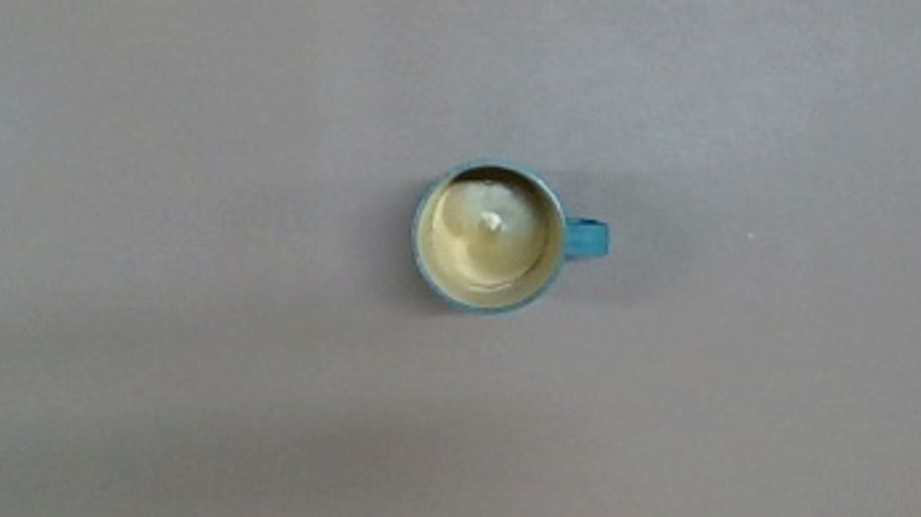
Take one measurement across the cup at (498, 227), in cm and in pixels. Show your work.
Real span ≈ 9.3 cm
Opposite edges: (460, 167), (540, 292)
Span in pixels = √((540 − 460)² + (292 − 167)²) = 148 px
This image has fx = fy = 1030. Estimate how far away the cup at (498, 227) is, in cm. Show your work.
Depth = focal length × real span ÷ span in pixels = 1030 × 9.3 ÷ 148 = 64.7 cm
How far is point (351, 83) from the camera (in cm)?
63.6
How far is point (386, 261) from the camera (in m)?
0.641
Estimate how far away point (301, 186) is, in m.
0.638
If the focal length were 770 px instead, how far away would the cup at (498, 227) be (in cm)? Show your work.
Depth = focal length × real span ÷ span in pixels = 770 × 9.3 ÷ 148 = 48.4 cm
